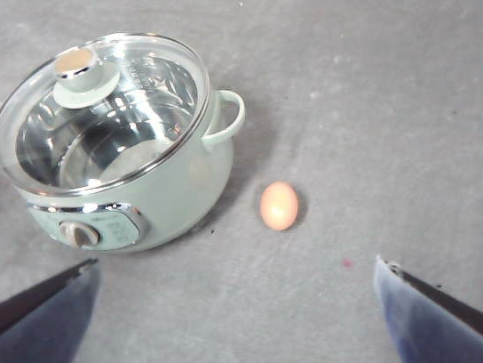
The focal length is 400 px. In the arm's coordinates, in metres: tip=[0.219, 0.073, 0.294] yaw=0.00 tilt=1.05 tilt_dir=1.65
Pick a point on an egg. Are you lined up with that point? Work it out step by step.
Egg: pixel (280, 205)
Spot straight below the gripper: below the picture
Error right in the picture ≈ 0.005 m
Error up in the picture ≈ 0.195 m
Picture right, in the arm's axes = (cos(yaw), sin(yaw)) = (cos(0.00), sin(0.00)) = (1.000, 0.000)
Picture up, in the arm's axes = (-sin(yaw), cos(yaw)) = (0.000, 1.000)
Move = error right × picture right + error up × picture up = 0.005 × (1.000, 0.000) + 0.195 × (0.000, 1.000) = (0.005, 0.195) m
Target = tip + move = (0.219, 0.073) + (0.005, 0.195) = (0.224, 0.268) m
Distance to move = √(0.005² + 0.195²) = 0.195 m
Lined up (within 0.02 m)? 0.195 ≥ 0.02, so no
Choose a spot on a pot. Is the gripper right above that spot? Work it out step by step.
Pot: pixel (115, 140)
Spot straight below the gripper: below the picture
Error right in the picture ≈ -0.201 m
Error up in the picture ≈ 0.312 m
Picture right, in the arm's axes = (cos(yaw), sin(yaw)) = (cos(0.00), sin(0.00)) = (1.000, 0.000)
Picture up, in the arm's axes = (-sin(yaw), cos(yaw)) = (0.000, 1.000)
Move = error right × picture right + error up × picture up = -0.201 × (1.000, 0.000) + 0.312 × (0.000, 1.000) = (-0.201, 0.312) m
Target = tip + move = (0.219, 0.073) + (-0.201, 0.312) = (0.018, 0.385) m
Distance to move = √((-0.201)² + 0.312²) = 0.371 m
Lined up (within 0.02 m)? 0.371 ≥ 0.02, so no
